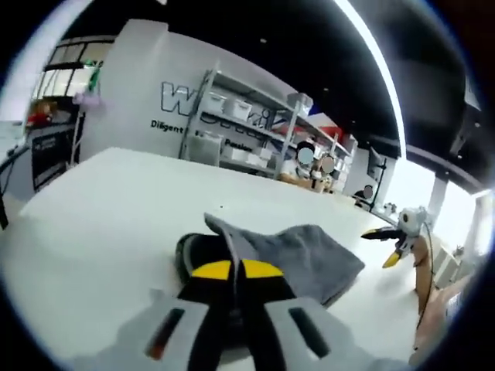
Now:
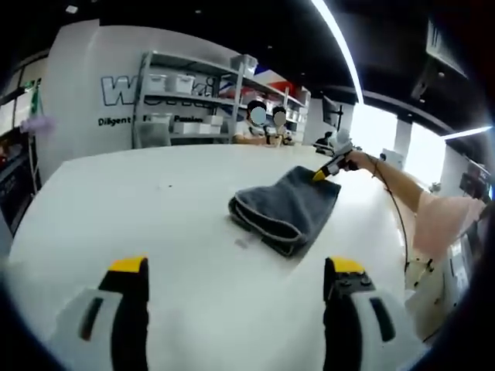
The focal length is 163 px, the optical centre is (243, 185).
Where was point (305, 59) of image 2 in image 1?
[357, 107]
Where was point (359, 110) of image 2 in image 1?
[400, 165]
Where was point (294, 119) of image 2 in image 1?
[338, 167]
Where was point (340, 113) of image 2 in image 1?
[384, 167]
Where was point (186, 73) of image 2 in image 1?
[245, 100]
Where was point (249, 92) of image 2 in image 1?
[301, 132]
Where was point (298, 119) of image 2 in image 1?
[342, 168]
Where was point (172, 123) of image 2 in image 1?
[223, 145]
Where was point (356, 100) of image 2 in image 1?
[399, 154]
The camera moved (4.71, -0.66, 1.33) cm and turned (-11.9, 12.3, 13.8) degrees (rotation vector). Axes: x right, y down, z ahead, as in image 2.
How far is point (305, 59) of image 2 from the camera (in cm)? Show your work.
In image 1: (357, 107)
Lens distortion: too large to triangulate
Depth ~ 287.0 cm
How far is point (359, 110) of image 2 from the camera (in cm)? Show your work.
In image 1: (400, 165)
Lens distortion: too large to triangulate
Depth ~ 406.0 cm
